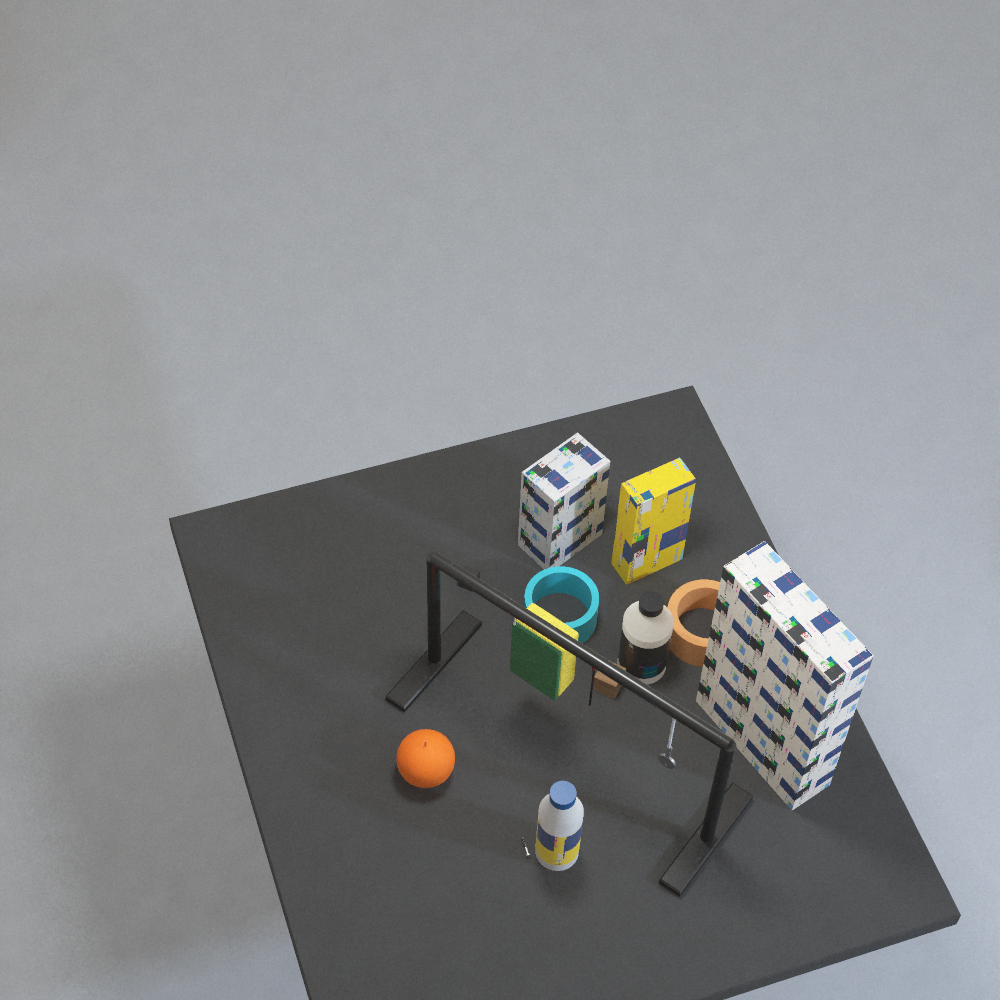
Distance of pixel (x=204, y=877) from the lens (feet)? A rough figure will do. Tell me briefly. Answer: Maybe 10 ft.
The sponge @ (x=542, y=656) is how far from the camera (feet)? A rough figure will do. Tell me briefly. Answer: 7 ft.
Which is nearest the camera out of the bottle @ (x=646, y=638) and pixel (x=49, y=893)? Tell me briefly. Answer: The bottle @ (x=646, y=638), by the look of it.
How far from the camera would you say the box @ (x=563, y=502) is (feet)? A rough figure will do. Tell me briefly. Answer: I'd estimate 8 ft.
